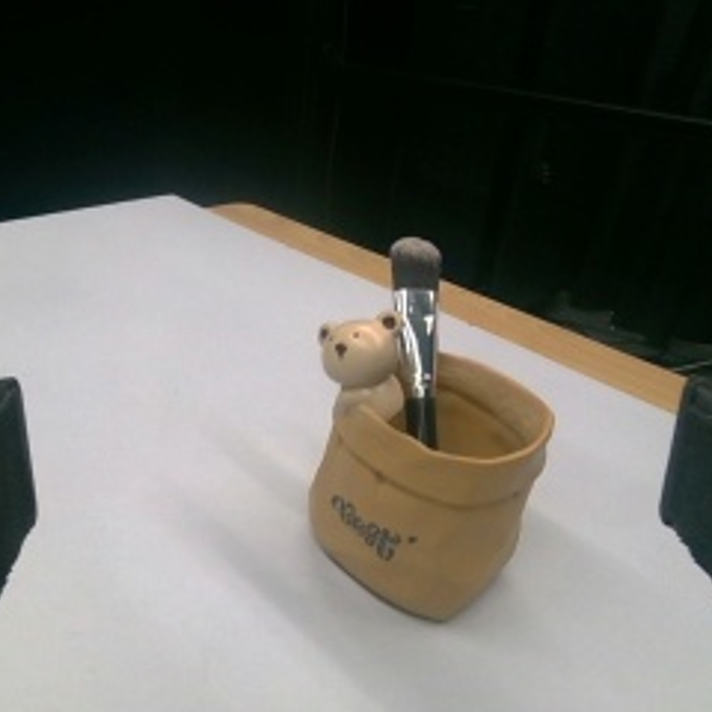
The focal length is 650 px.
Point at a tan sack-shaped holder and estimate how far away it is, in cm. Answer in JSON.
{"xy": [416, 508], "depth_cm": 22.0}
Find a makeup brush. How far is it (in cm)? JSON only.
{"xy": [416, 256], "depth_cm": 26.4}
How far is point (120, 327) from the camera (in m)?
0.443
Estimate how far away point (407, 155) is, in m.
1.558
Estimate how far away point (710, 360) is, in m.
1.876
